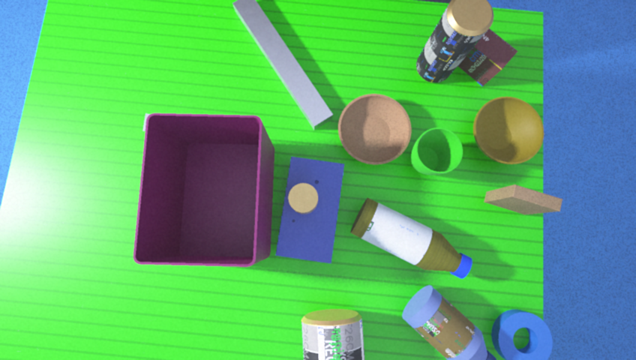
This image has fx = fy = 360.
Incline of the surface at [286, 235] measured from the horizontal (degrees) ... 0
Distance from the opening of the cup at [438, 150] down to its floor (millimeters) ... 58
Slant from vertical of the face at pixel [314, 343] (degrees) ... 53
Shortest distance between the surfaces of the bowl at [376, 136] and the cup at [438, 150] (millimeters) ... 8
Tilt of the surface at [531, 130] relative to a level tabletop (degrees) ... 52
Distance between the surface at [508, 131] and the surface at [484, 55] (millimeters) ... 117
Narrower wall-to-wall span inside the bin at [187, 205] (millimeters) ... 121
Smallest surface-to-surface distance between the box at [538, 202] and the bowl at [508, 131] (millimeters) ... 36
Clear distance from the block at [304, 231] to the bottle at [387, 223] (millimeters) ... 20
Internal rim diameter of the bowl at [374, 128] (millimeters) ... 94
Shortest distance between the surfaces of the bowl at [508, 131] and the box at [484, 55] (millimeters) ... 30
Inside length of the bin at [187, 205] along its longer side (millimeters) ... 156
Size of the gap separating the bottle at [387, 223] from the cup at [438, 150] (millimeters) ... 62
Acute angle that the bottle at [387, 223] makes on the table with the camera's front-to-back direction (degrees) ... 66
